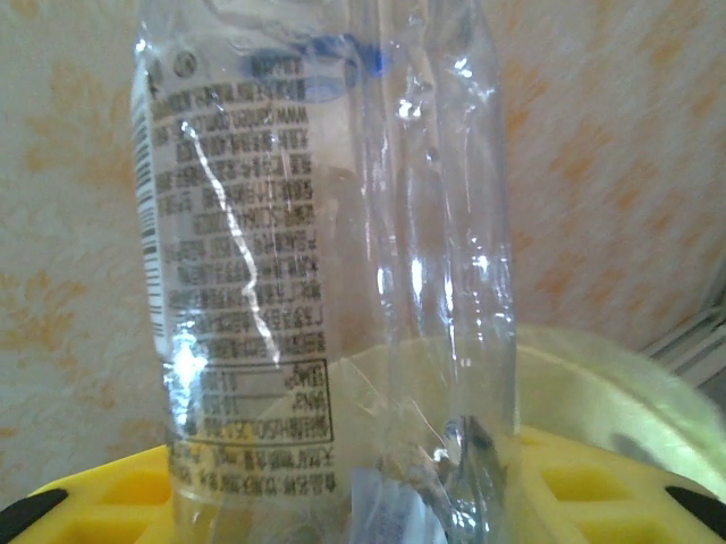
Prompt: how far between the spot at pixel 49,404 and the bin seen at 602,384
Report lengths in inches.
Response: 11.5

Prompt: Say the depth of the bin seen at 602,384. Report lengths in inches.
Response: 9.2

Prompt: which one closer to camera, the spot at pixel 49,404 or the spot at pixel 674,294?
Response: spot at pixel 49,404

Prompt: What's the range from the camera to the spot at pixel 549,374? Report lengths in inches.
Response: 10.0

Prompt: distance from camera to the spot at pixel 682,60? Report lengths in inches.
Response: 12.9

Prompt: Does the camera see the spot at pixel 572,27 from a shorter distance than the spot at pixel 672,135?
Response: Yep.

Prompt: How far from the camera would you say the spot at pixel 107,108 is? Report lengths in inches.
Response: 6.9

